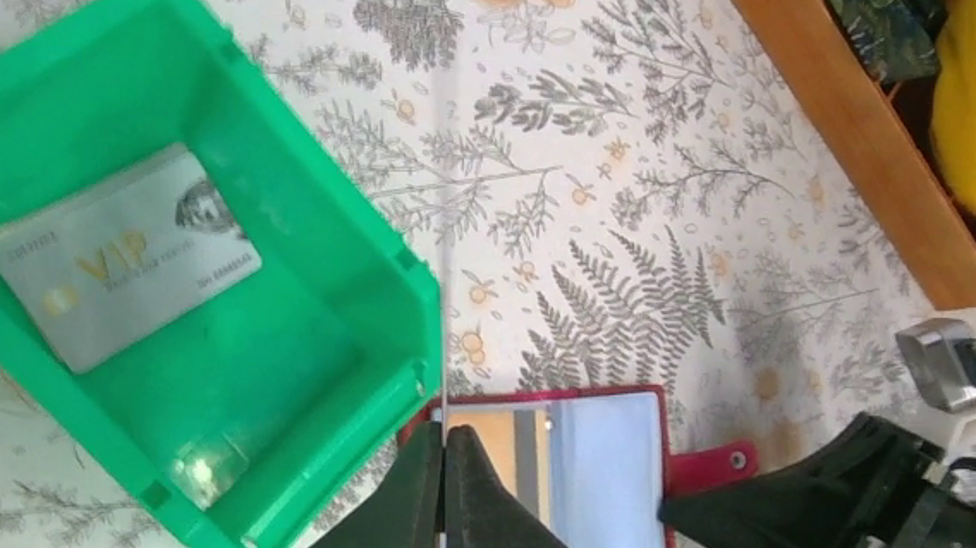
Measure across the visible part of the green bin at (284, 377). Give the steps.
Actual span: about 11.6 cm
Edges: (20, 382), (285, 107)
Apparent span = sqrt((285 - 20)^2 + (382 - 107)^2) = 382 px
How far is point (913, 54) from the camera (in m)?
0.45
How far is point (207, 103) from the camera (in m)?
0.26
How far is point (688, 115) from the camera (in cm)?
45.1
